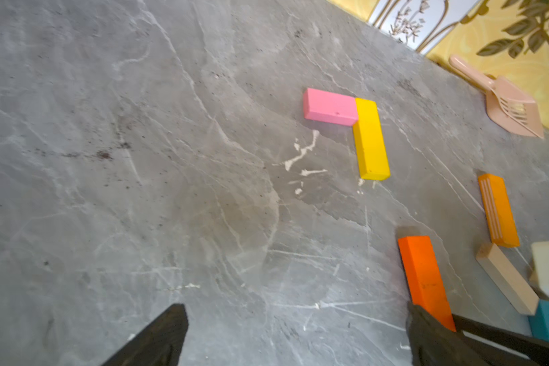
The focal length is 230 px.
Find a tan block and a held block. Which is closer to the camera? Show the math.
Tan block: pixel (507, 279), depth ≈ 25.1 cm
Held block: pixel (425, 277), depth ≈ 20.9 cm
Comparison: 20.9 < 25.1
Answer: held block
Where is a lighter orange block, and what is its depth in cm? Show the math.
Position in the image: (498, 211)
Edge pixels: (485, 213), (510, 208)
Span in pixels = √((510 - 485)² + (213 - 208)²) = 25 px
True span ≈ 3.3 cm
Depth = focal length × true span / span in pixels = 230 × 3.3 / 25 = 30.4 cm
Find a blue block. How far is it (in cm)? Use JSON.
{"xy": [547, 322], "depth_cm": 24.2}
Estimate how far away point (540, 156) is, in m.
0.39
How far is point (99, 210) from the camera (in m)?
0.16
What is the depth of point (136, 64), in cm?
20.5
